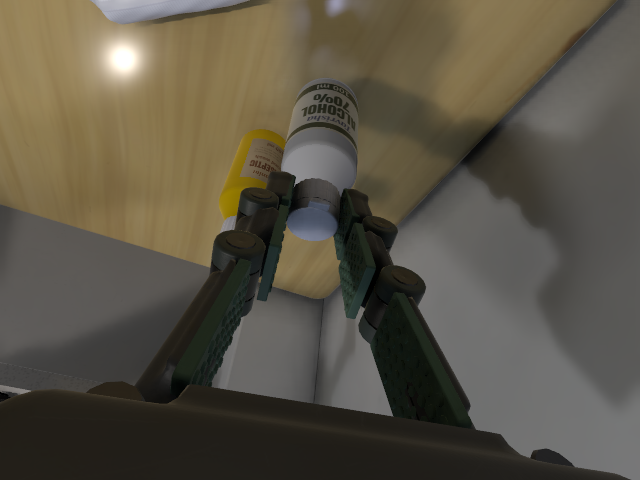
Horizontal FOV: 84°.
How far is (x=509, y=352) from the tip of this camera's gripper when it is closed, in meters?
0.129

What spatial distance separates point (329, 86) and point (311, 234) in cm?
9.8

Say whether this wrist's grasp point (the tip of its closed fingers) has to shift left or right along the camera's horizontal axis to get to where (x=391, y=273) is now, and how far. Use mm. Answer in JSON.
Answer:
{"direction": "right", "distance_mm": 26}

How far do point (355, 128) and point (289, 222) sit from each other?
76 millimetres

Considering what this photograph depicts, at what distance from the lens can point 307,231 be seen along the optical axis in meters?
0.178

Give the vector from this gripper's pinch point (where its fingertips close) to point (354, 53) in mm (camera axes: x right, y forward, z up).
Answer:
(25, 61, 111)

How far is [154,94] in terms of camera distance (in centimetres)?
26.7

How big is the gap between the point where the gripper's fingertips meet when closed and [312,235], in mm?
13

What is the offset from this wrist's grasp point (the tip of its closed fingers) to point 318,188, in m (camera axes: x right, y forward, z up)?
(0.002, 0.002, 0.015)

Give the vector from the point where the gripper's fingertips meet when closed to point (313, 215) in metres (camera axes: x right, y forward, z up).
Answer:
(0.000, -0.002, 0.002)

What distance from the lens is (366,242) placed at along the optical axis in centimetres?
13.6

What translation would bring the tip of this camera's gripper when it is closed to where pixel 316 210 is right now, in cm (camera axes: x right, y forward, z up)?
(0.1, -0.4, 0.4)

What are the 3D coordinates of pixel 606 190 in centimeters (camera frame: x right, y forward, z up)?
(13.9, 17.3, 2.4)

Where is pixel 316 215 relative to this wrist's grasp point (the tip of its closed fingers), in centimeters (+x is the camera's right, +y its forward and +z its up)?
(0.1, -0.2, 0.2)

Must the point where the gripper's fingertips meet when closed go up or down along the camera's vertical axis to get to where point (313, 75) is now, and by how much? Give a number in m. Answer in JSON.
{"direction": "up", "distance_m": 0.103}

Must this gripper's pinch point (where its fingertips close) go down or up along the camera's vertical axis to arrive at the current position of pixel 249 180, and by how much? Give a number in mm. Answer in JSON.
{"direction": "up", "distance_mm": 30}

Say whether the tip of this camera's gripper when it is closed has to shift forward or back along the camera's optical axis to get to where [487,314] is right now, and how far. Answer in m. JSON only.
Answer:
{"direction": "forward", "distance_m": 0.047}

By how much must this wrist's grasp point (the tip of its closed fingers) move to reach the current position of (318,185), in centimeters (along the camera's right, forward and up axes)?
(0.2, 0.3, 1.7)

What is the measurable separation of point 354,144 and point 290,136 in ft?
0.117

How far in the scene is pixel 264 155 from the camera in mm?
259
